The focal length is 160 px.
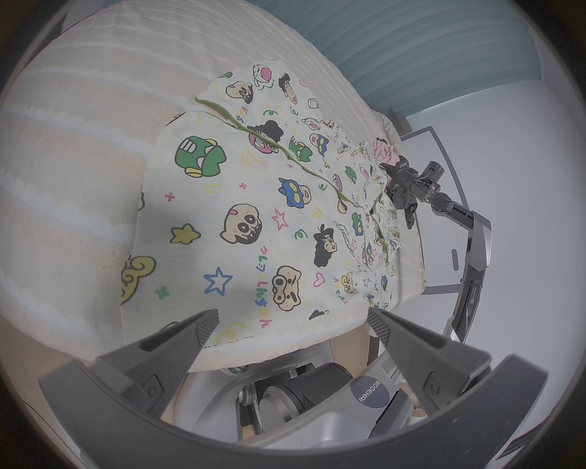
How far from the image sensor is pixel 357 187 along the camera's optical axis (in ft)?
1.150

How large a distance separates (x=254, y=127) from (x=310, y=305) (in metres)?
0.234

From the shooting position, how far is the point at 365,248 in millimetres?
326

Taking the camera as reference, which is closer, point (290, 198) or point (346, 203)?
point (290, 198)

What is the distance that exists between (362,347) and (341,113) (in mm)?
1596

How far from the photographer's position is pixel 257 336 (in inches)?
5.51

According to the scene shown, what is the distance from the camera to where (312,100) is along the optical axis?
268 millimetres

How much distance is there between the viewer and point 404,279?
1.907 ft

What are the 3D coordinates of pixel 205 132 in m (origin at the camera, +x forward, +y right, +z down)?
(0.134, -0.089, -0.104)

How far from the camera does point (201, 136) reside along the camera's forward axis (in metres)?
0.131

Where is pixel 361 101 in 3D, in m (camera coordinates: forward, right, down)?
(0.842, 0.482, -0.921)

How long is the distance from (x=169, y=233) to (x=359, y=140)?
0.611 metres

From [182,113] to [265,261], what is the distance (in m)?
0.181

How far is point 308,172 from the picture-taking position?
230 millimetres

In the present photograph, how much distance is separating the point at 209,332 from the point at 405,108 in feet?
7.455

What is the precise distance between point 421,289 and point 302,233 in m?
1.190

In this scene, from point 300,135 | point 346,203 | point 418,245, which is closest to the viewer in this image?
point 300,135

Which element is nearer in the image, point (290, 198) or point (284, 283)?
point (284, 283)

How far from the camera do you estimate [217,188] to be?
0.448 feet

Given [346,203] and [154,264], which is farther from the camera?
[346,203]

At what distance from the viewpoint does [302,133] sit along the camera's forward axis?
0.783 ft

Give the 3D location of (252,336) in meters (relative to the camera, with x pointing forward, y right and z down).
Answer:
(0.129, -0.037, 0.093)

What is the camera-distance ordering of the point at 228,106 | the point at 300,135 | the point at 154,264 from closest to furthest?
the point at 154,264, the point at 228,106, the point at 300,135
